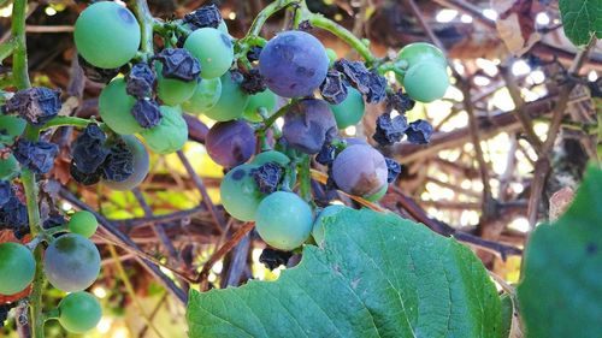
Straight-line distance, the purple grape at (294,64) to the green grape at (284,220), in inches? 1.3
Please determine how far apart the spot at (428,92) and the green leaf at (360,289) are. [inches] 2.2
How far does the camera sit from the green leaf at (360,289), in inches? 10.7
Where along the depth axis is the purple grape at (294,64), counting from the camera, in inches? 10.9
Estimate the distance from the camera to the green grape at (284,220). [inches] 11.0
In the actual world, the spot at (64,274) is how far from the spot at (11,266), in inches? 0.5
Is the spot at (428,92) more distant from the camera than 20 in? nope
